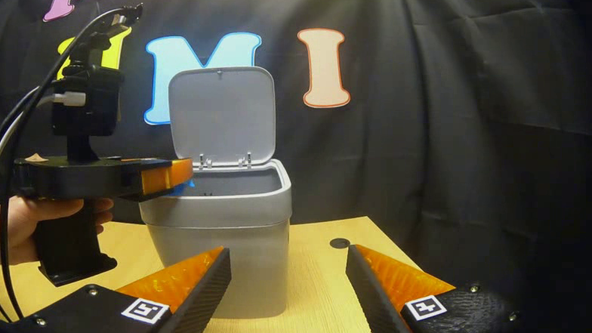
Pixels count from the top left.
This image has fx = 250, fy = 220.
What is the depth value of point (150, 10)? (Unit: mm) It's 505 mm away.
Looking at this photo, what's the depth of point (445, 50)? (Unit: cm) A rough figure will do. Roughly 61 cm.
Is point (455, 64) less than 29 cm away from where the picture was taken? Nope.
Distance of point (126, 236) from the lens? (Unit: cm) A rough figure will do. The camera is 53 cm from point (126, 236).
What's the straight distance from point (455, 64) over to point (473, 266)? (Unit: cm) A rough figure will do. 81 cm or so.
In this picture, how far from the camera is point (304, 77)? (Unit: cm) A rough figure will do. Close to 68 cm.
